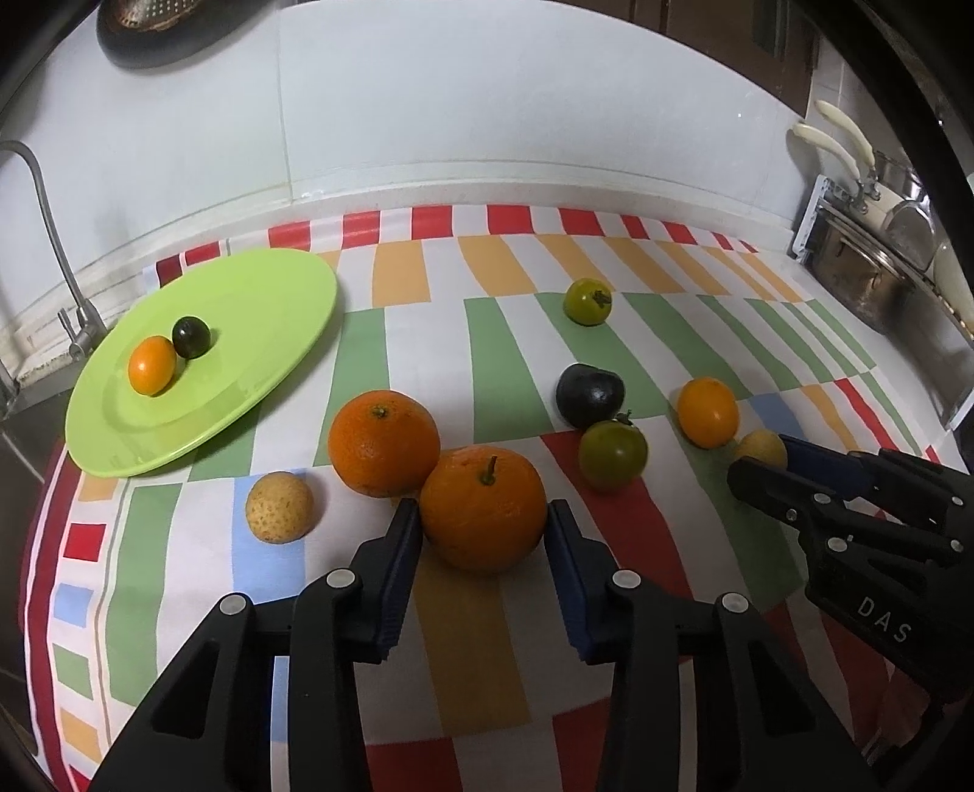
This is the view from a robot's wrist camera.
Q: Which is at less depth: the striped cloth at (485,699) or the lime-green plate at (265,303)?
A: The striped cloth
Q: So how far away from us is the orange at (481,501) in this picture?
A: 9.8 cm
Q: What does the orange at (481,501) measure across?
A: 3.7 cm
